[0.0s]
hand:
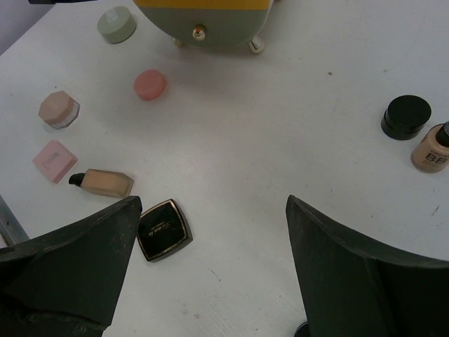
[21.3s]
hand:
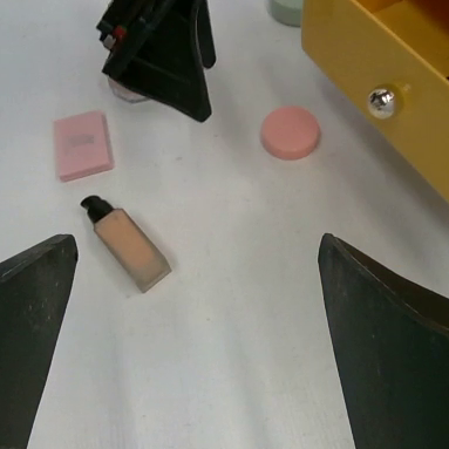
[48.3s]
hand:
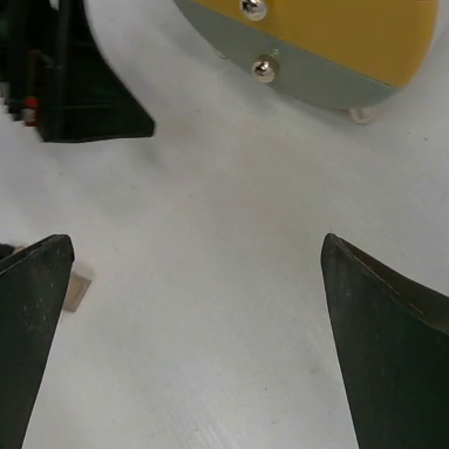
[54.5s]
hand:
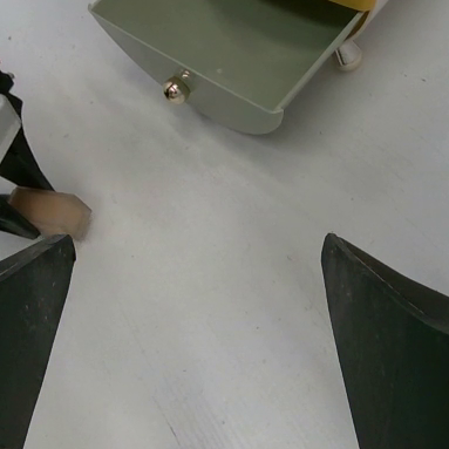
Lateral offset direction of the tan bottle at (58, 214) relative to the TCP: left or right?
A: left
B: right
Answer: A
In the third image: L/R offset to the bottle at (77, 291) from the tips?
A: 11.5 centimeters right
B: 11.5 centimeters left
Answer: B
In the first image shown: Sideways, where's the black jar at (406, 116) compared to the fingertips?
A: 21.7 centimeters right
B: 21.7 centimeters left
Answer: A
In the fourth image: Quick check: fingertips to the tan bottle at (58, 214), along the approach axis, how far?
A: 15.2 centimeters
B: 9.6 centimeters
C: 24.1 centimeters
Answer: A
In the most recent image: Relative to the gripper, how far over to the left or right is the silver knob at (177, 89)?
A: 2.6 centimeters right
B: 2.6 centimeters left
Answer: B
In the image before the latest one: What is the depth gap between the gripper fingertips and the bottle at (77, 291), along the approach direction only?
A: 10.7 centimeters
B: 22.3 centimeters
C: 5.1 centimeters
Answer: A
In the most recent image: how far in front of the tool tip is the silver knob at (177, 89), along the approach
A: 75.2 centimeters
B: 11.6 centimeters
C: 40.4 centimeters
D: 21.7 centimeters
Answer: D
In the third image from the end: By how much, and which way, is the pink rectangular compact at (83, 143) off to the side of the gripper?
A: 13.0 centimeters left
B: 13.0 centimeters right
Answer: A
